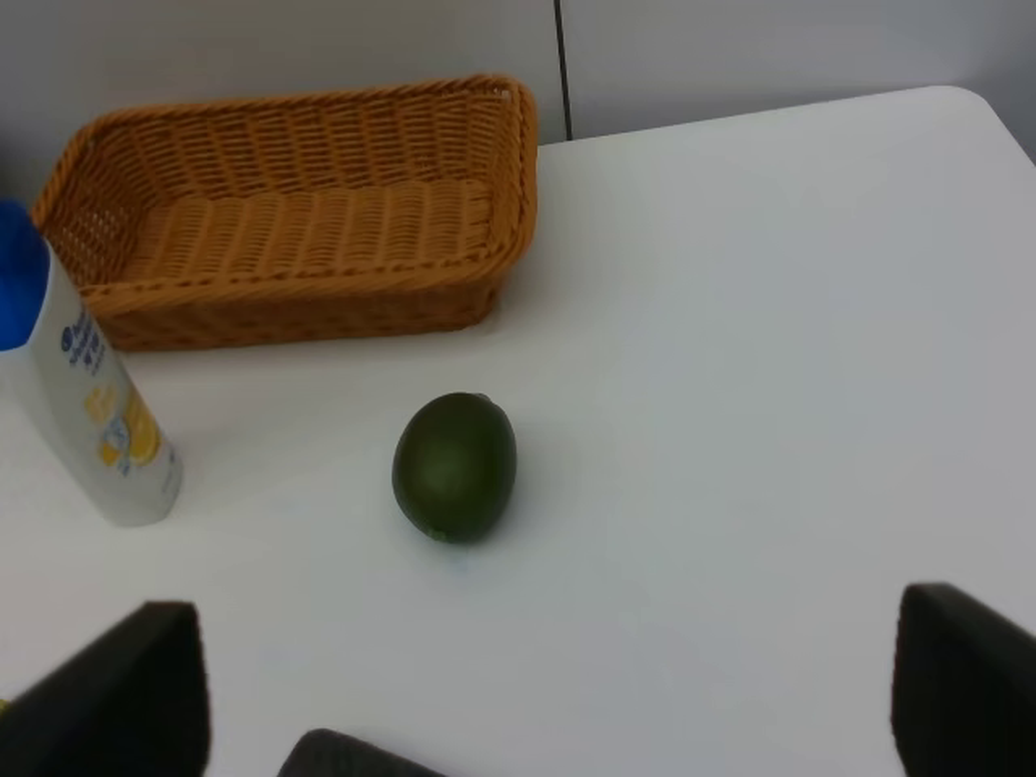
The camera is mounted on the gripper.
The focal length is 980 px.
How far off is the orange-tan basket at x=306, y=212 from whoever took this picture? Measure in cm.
63.8 cm
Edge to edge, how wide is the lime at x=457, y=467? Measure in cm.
5.5 cm
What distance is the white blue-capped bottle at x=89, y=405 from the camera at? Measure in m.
0.422 m
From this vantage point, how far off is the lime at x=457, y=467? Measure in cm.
43.0 cm
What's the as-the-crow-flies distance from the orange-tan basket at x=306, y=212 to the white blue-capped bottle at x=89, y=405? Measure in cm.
25.2 cm
